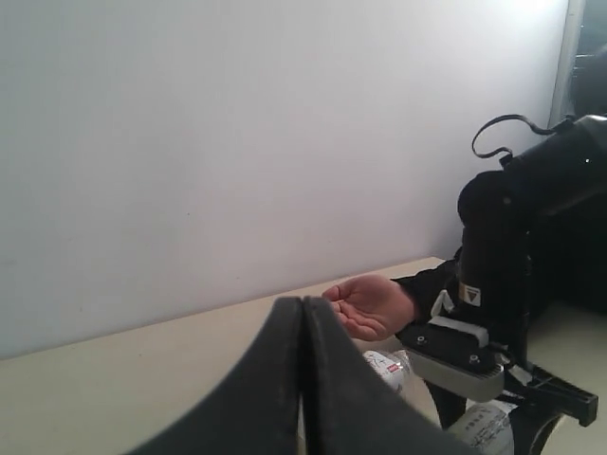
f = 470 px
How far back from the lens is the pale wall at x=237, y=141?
about 0.75 meters
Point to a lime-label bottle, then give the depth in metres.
I can't spot any lime-label bottle.
